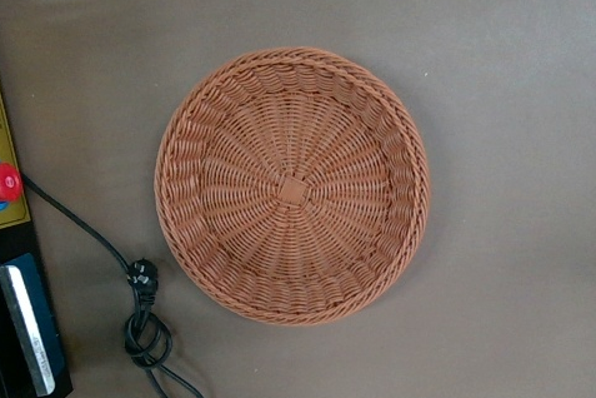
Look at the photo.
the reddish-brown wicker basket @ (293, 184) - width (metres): 0.287
